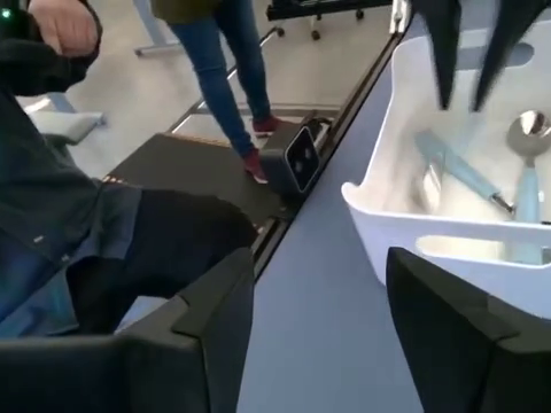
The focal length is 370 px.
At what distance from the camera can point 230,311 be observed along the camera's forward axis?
7.6 centimetres

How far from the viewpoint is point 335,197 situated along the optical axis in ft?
1.04

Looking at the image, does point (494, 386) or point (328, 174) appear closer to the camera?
point (494, 386)

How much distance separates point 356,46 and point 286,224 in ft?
7.33

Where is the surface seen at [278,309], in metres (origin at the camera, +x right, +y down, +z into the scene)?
(0.002, 0.071, 0.260)

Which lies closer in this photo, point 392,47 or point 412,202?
point 412,202

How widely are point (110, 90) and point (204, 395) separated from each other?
3.42 m

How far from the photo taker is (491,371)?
6.1cm

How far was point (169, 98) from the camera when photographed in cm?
252.6

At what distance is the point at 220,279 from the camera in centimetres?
8.3

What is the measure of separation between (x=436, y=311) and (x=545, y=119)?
28.3cm

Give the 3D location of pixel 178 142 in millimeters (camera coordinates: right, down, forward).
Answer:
(-527, -347, 2055)

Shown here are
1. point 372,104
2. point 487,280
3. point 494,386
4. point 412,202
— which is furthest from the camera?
point 372,104

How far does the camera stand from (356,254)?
0.27m

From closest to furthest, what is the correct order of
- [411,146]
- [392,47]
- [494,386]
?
[494,386]
[411,146]
[392,47]

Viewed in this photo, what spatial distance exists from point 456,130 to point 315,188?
133mm

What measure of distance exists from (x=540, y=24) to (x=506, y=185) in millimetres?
113

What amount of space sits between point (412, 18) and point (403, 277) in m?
0.54

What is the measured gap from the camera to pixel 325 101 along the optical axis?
6.276 ft

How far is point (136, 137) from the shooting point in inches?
89.07

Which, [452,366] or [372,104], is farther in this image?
[372,104]

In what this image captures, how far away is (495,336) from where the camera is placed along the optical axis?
0.195ft

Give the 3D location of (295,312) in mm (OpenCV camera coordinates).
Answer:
(14, 72, 253)
